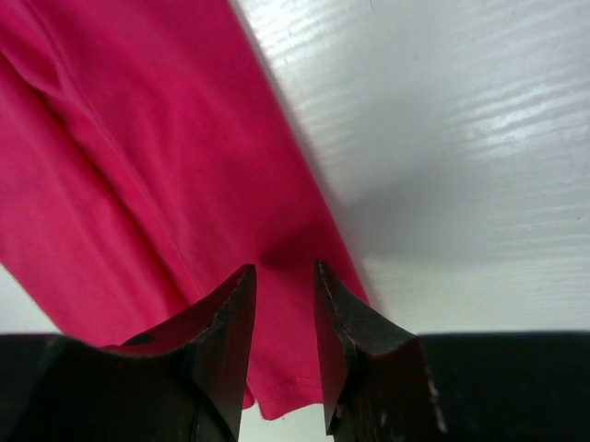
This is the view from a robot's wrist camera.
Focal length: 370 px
which is nearer, the spot at (434, 157) or the spot at (350, 427)
(1) the spot at (350, 427) (2) the spot at (434, 157)
Answer: 1
Is the spot at (223, 369) located more distant from the camera compared to the spot at (378, 262)?
(1) No (2) Yes
Answer: 1
Which is further off, the spot at (313, 267) or the spot at (215, 388)?
(1) the spot at (313, 267) (2) the spot at (215, 388)
Answer: 1
What distance is the spot at (206, 209) from the camera at?
(1) 15.4 cm (2) 9.5 cm
Answer: 1
Any idea how far the spot at (223, 369) is from the spot at (350, 427)?
(1) 5.0 cm (2) 3.2 cm
Answer: 2
